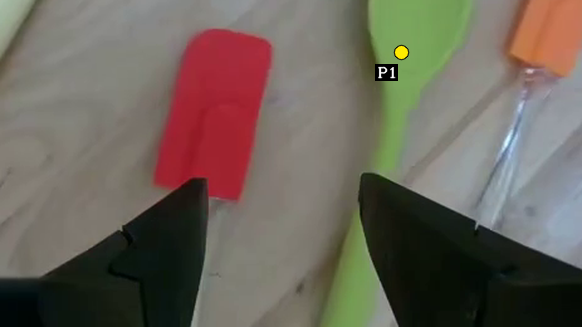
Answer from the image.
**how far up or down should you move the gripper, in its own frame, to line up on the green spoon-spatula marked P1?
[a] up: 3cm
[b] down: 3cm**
a

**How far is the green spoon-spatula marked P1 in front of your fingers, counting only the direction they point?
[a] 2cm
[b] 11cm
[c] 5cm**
c

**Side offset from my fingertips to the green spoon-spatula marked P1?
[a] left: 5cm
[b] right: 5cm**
b

